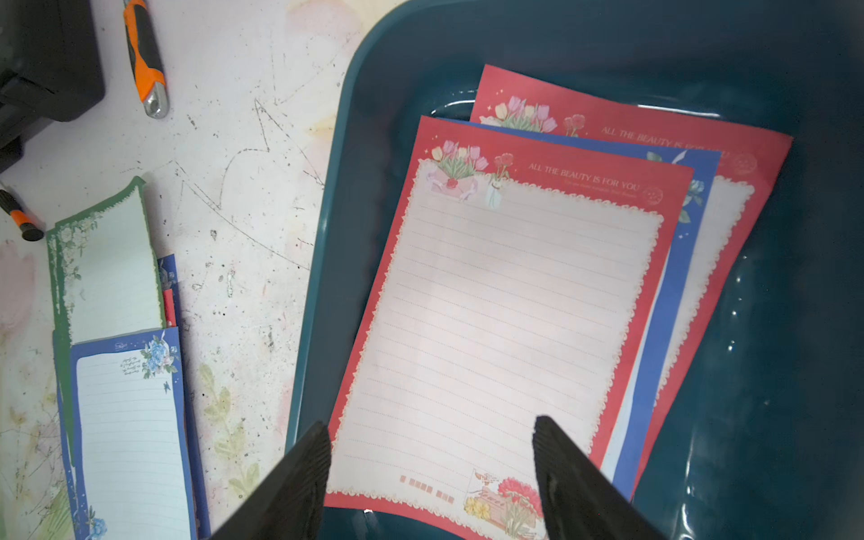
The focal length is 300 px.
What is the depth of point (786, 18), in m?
0.130
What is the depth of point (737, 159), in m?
0.164
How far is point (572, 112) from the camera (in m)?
0.193
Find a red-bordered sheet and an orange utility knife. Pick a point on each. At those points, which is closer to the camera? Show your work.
Red-bordered sheet: at (529, 240), depth ≈ 19.8 cm
Orange utility knife: at (148, 72), depth ≈ 29.8 cm
Compare the depths: 19.8 < 29.8
Closer: red-bordered sheet
